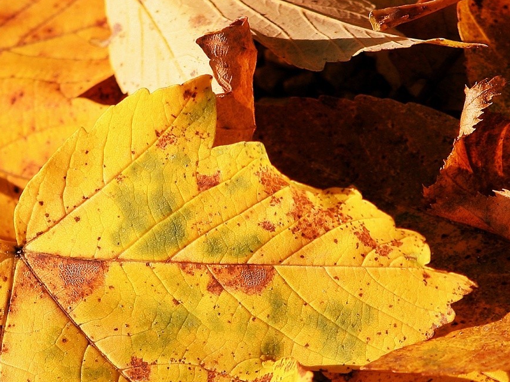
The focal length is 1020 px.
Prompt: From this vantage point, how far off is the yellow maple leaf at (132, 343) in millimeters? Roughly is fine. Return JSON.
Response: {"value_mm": 172}

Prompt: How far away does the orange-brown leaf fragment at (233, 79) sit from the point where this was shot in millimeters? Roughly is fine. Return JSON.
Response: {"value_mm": 175}

